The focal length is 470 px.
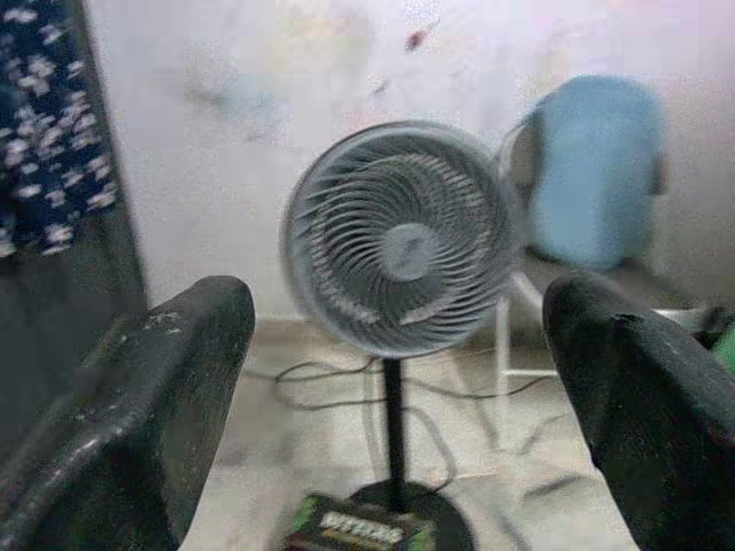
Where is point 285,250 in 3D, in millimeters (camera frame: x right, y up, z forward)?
(-88, 27, 488)

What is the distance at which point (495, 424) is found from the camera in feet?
3.631

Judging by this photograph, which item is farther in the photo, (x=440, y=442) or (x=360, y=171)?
(x=440, y=442)

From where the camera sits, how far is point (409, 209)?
1.643 ft

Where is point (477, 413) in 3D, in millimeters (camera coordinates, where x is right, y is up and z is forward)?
(261, -333, 1135)

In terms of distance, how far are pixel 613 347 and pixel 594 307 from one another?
11 mm

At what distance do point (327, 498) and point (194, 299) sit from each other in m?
0.798

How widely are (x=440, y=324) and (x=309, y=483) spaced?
0.588m

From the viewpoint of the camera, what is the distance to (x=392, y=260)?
1.629ft

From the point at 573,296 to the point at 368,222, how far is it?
414mm

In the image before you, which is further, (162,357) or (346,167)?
(346,167)

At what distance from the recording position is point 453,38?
1.042 m

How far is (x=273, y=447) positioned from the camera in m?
1.017

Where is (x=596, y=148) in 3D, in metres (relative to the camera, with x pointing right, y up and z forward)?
(0.502, 0.284, 1.026)

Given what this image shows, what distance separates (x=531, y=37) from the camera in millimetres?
1042

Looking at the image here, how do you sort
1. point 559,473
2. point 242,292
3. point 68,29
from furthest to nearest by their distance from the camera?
point 559,473 > point 68,29 > point 242,292

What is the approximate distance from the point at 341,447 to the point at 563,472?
0.481 meters

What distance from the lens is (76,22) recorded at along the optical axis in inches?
37.76

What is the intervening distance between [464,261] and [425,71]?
714mm

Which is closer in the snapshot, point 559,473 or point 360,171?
point 360,171

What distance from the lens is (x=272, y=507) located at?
35.29 inches

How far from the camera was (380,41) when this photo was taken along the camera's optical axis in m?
1.041

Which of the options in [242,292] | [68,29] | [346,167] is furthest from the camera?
[68,29]
